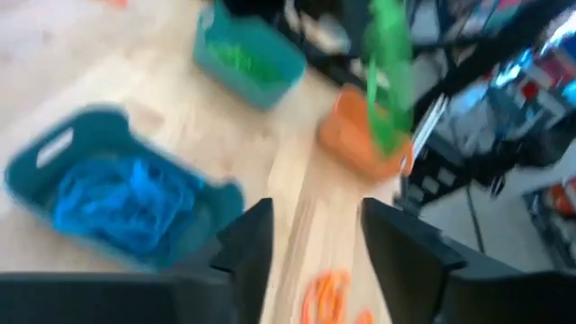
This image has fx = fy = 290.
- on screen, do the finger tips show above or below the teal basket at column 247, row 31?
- Below.
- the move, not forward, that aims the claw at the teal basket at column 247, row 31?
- Left 7.8 cm and up 9.5 cm.
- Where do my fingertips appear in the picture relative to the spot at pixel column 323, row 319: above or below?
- Above.
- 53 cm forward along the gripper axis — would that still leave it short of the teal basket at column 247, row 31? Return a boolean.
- False
